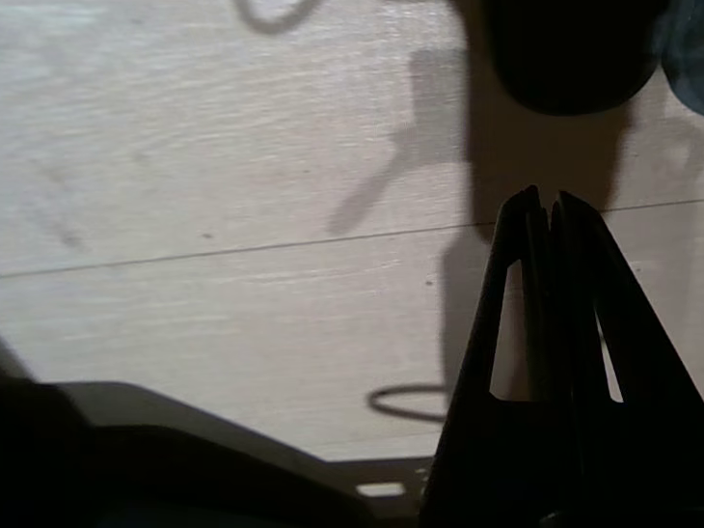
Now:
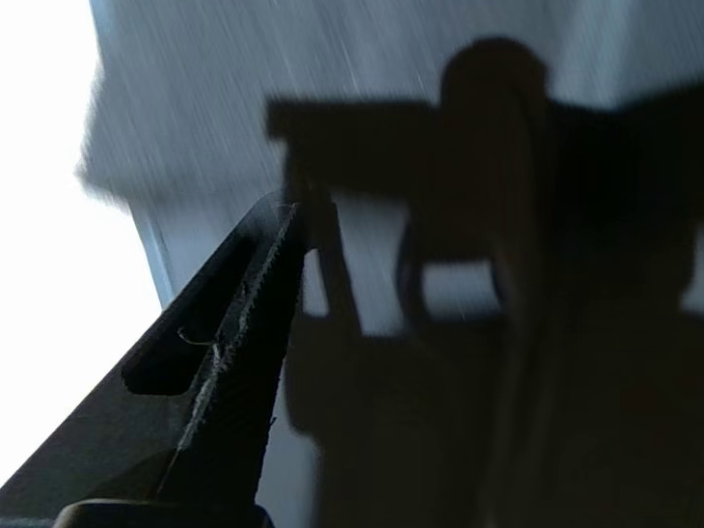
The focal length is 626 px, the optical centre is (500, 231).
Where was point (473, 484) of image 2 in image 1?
[673, 13]
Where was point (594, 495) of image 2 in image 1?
out of view
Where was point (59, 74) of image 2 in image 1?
out of view
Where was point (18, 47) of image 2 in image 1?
out of view
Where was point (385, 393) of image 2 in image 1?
out of view
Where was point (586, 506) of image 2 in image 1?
out of view
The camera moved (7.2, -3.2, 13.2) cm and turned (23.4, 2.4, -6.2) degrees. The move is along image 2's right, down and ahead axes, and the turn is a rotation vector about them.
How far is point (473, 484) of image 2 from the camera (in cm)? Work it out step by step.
Match in image 1: (673, 13)
Lens distortion: small
Corrected for the turn = (673, 13) rotated by (-23.4, -2.4, 6.2) degrees = (645, 295)
Shift in y = 295 - 484 = -189 px
Pixels from centre = 295 - 231 = 64 px
Depth = (focal length * move down - pixels from centre * move ahead) / shift = (626 * (-3.2) - 64 * 13.2) / (-189) = (-2003.2 - 844.8) / (-189) = -2848 / (-189) = 15.1 cm
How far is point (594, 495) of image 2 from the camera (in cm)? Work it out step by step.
Match in image 1: out of view, so can't triangulate
Estimated depth: about 15.1 cm
